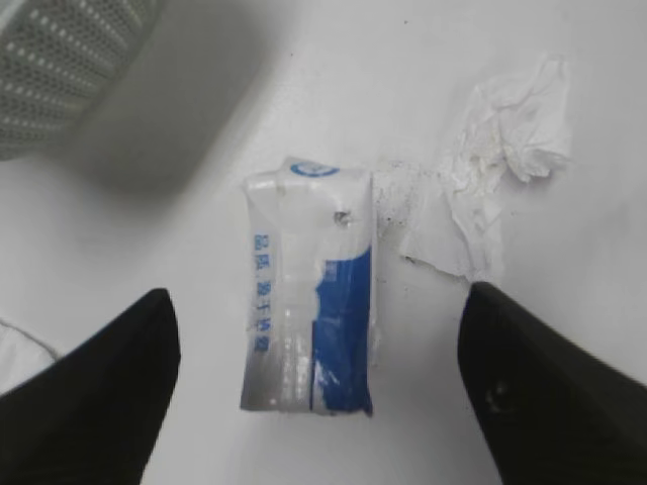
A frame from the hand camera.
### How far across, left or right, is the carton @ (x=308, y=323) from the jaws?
left 0.003 m

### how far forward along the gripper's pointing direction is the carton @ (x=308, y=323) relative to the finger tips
0.008 m

